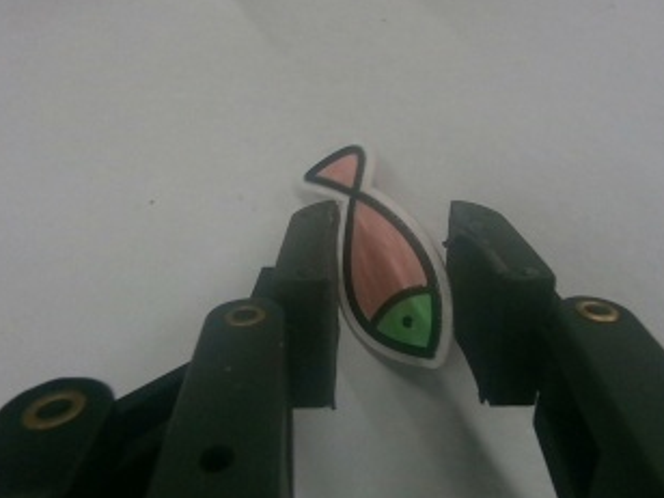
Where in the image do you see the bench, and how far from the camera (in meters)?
[65,149], 0.128 meters

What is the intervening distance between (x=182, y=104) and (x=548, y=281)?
11.0cm

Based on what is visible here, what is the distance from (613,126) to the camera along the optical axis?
5.39 inches

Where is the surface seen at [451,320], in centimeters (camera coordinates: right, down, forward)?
(2.4, 1.4, 9.2)

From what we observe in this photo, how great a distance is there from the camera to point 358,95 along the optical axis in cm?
13.9

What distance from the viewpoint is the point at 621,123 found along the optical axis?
0.137 metres

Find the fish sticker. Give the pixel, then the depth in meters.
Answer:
(382, 274), 0.096 meters

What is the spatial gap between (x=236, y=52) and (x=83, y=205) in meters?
0.065

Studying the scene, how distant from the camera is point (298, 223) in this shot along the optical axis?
0.309ft

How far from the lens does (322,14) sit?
0.510ft

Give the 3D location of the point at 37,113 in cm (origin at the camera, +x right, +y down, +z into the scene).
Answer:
(-8.1, -3.8, 13.3)

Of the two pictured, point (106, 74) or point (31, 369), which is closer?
point (31, 369)

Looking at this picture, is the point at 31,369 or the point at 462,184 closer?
the point at 31,369

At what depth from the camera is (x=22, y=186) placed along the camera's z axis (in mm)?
122

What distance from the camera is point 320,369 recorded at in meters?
0.077

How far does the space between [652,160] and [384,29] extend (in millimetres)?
92

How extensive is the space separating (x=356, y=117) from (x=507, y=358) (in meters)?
0.085

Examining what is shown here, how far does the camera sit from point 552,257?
116 millimetres

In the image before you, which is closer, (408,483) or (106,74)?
(408,483)
